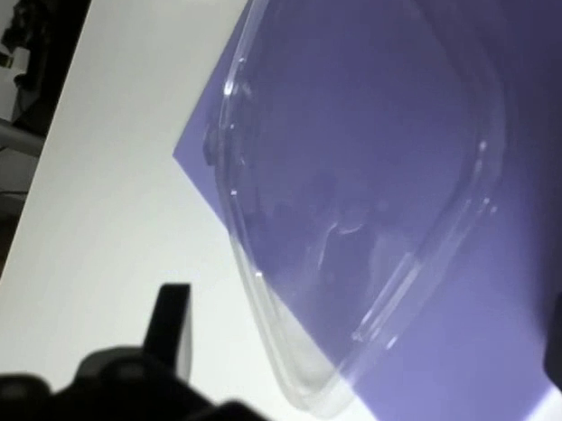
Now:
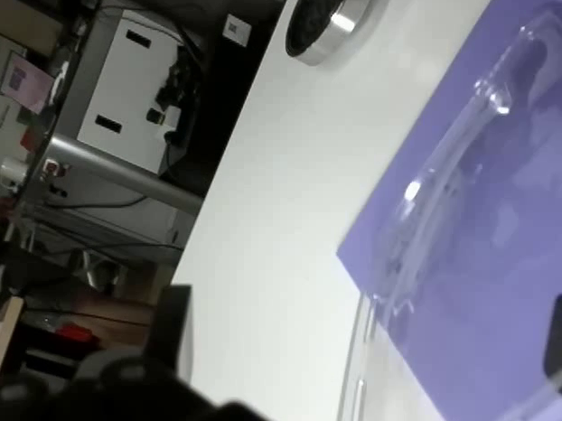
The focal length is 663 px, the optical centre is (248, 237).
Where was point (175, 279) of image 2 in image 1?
[26, 212]
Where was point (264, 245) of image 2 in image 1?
[108, 162]
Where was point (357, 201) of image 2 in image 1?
[189, 106]
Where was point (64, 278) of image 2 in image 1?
out of view
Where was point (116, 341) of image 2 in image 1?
out of view
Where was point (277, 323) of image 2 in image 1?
[123, 233]
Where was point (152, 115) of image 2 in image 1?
out of view
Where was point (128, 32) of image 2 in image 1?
out of view
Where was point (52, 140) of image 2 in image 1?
out of view
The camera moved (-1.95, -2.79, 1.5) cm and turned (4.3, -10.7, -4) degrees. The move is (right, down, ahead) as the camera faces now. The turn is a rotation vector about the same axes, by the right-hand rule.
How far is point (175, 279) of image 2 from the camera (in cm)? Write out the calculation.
Same point in image 1: (26, 212)
Lens distortion: small
Corrected for the turn = (26, 212) rotated by (-4.3, 10.7, 4) degrees = (158, 251)
Disparity in y = 251 - 279 = -28 px
Pixels from centre = 251 - 237 = 14 px
Depth = (focal length * move down - pixels from centre * move ahead) / disparity = (663 * (-2.79) - 14 * 1.5) / (-28) = (-1849.77 - 21) / (-28) = -1870.77 / (-28) = 66.8 cm
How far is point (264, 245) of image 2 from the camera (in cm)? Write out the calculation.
Same point in image 1: (108, 162)
Lens distortion: small
Corrected for the turn = (108, 162) rotated by (-4.3, 10.7, 4) degrees = (238, 208)
Disparity in y = 208 - 245 = -37 px
Pixels from centre = 208 - 237 = -29 px
Depth = (focal length * move down - pixels from centre * move ahead) / disparity = (663 * (-2.79) - (-29) * 1.5) / (-37) = (-1849.77 - (-43.5)) / (-37) = -1806.27 / (-37) = 48.8 cm
